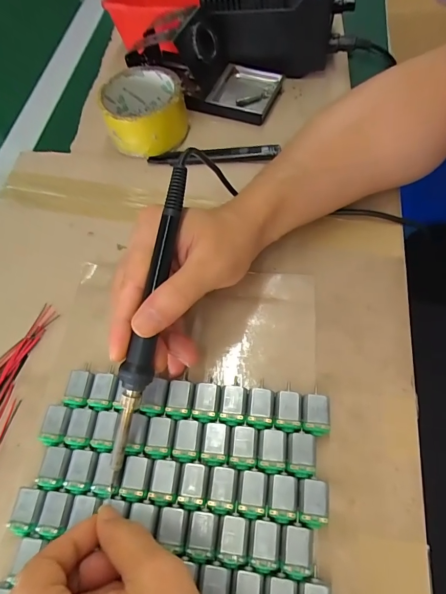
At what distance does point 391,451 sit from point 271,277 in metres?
0.157

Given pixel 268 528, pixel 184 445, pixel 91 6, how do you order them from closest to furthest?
pixel 268 528 < pixel 184 445 < pixel 91 6

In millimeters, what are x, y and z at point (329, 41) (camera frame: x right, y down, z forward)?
(116, -281, 405)

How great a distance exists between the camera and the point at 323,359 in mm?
286

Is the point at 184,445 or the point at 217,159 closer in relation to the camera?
the point at 184,445

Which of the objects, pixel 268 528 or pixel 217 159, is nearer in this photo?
pixel 268 528

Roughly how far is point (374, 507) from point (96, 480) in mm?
184

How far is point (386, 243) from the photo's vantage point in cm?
32.9

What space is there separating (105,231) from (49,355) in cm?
12.6

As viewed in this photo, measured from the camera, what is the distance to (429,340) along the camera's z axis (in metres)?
0.463

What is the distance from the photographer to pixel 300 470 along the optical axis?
0.240m

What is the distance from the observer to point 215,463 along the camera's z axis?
0.246m

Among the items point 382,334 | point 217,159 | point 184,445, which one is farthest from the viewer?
point 217,159

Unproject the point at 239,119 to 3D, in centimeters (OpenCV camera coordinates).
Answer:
(1.8, -19.7, 41.0)

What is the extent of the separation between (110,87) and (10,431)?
1.129ft

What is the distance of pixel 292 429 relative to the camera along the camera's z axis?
25.3 cm

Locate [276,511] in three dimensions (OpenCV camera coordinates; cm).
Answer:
(3.3, 13.4, 23.1)

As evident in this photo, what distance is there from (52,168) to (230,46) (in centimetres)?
24.3

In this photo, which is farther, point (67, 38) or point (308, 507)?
point (67, 38)

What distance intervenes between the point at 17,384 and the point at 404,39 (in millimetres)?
911

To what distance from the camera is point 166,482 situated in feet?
0.798

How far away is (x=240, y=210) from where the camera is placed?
0.270m

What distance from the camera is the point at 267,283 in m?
0.316
